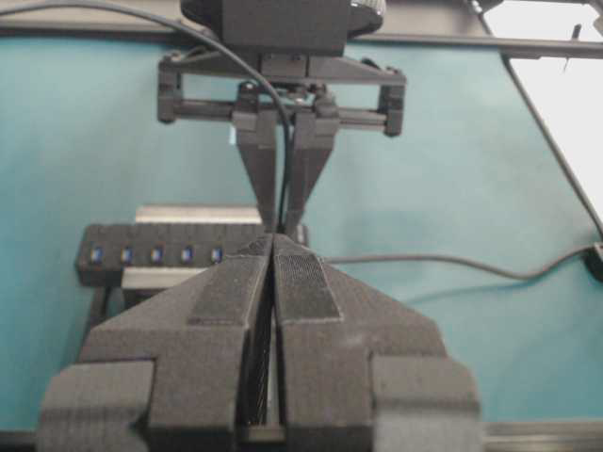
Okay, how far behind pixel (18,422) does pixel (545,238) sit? My estimate is 153 millimeters.
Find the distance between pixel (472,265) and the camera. Roughly 494 millimeters.
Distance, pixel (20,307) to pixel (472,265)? Close to 361 millimeters.
